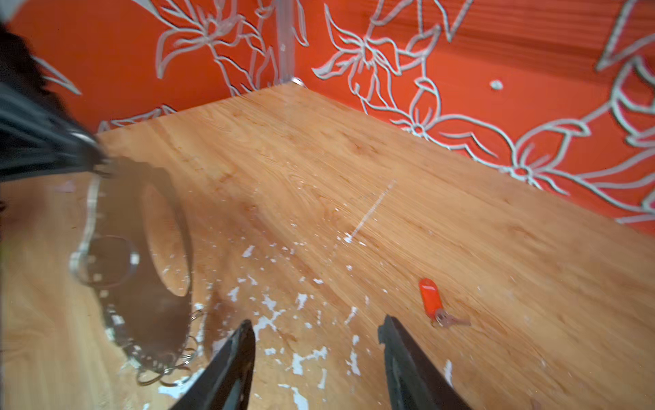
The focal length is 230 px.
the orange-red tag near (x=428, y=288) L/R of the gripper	right
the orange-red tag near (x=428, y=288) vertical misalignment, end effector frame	down 12.9cm
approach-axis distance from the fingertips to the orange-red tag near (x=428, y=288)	14.7cm
